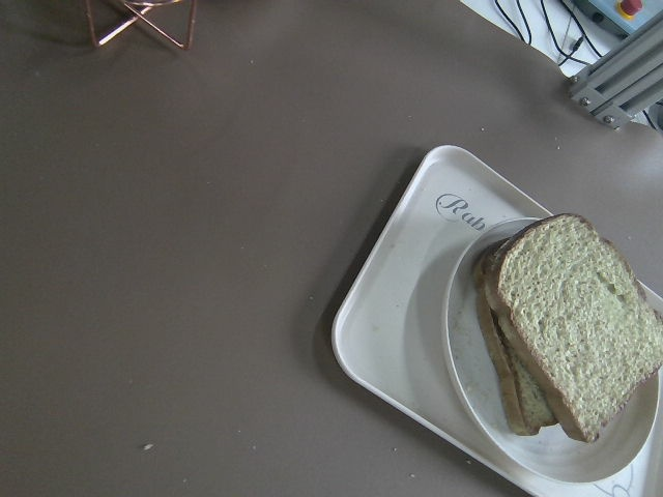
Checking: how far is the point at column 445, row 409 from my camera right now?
About 341 millimeters
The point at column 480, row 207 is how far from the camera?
About 410 millimeters
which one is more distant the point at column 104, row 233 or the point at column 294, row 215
The point at column 294, row 215
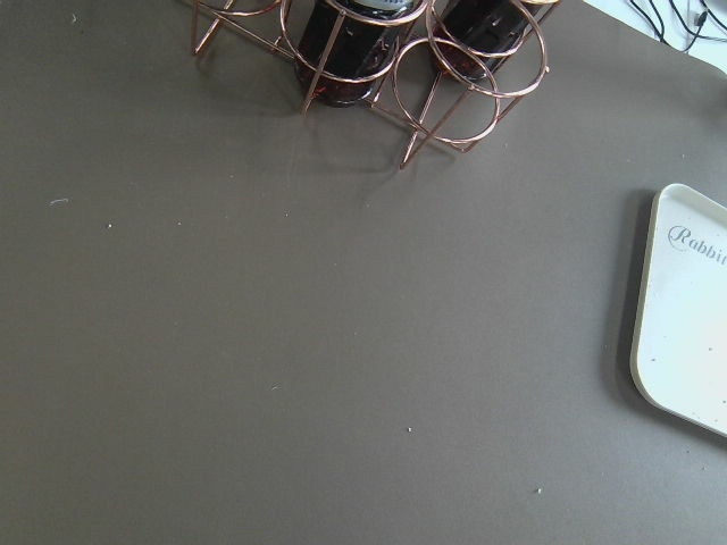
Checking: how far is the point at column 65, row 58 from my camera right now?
About 361 millimeters
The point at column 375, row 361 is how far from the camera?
About 377 millimeters
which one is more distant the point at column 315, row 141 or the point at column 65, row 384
The point at column 315, row 141
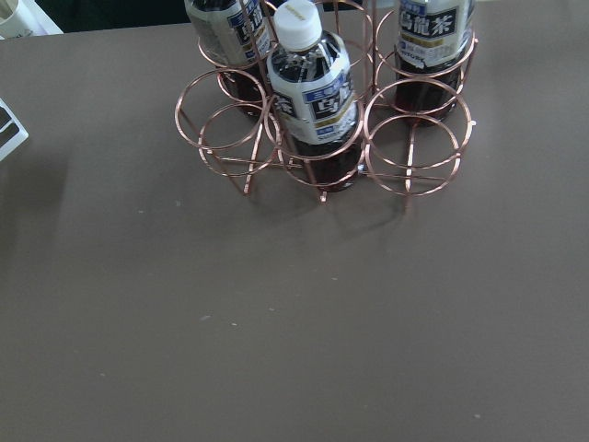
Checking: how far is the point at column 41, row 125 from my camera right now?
About 568 millimeters
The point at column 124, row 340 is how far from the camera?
About 462 millimeters
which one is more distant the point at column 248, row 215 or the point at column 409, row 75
The point at column 248, row 215
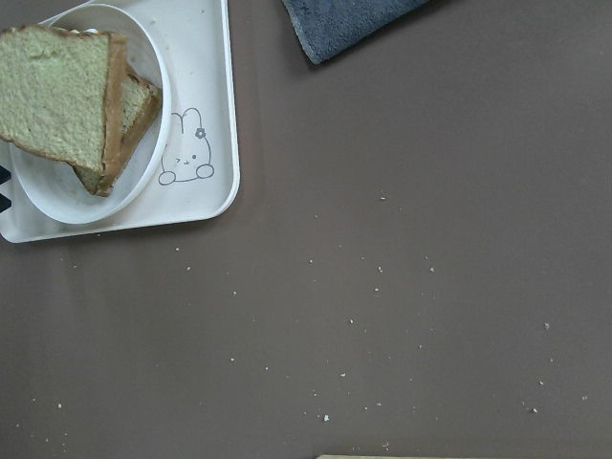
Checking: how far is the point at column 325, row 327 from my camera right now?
About 334 millimeters
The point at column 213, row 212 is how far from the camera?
About 364 millimeters
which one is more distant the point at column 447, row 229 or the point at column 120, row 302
The point at column 120, row 302
